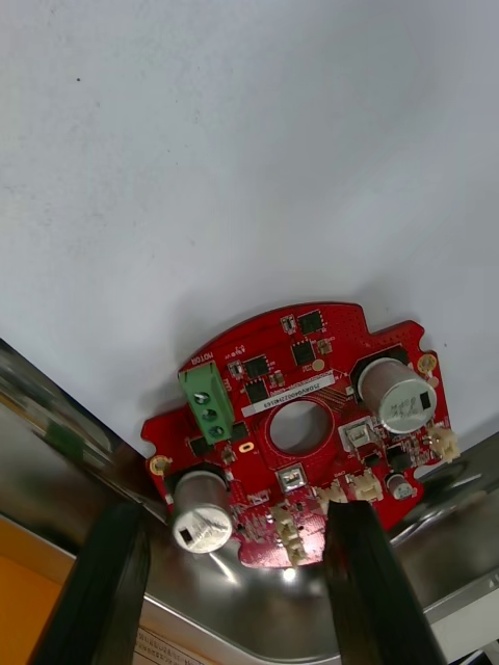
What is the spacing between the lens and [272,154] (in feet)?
0.314

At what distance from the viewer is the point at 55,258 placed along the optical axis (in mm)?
99

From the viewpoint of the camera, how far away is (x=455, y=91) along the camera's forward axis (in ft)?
0.313

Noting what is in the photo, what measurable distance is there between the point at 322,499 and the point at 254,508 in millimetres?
22

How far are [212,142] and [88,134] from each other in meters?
0.027

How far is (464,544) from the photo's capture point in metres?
0.139

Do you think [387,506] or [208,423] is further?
[387,506]

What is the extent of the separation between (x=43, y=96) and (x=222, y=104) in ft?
0.124

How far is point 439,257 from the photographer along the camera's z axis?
0.113m

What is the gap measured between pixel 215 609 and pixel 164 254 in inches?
4.49

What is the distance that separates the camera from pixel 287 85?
90 mm

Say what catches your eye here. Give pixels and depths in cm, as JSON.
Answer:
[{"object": "metal tray", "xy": [62, 416], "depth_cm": 11.5}, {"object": "round red circuit board", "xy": [301, 437], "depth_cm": 12.8}]

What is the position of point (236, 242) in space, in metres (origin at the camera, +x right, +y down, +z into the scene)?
(-0.001, -0.020, 0.104)

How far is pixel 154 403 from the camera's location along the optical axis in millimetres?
120

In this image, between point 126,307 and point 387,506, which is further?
point 387,506

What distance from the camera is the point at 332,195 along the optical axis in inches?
4.02

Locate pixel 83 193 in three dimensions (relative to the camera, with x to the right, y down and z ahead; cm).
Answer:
(-3.6, -3.0, 9.4)

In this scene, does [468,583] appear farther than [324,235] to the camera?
Yes
